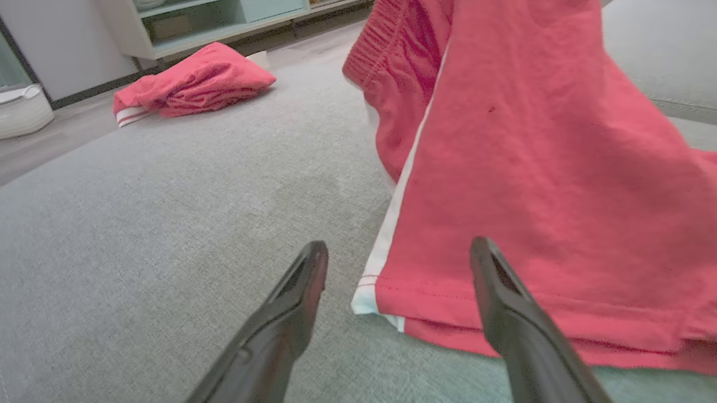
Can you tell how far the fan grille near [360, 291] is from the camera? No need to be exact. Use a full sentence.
I don't see the fan grille anywhere in the frame.
Which of the surface at [0, 118] and the surface at [277, 20] is the camera farther from? Tell me briefly.
The more distant is the surface at [277, 20].
what depth is the white basket at
No need to be exact. Tell me briefly.
That's 1527 mm.
How far back from the lens is the surface at [654, 220]? No need to be exact. Tell me briefly.
It's roughly 132 mm from the lens.
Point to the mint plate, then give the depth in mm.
I can't tell, because I don't see any mint plate.
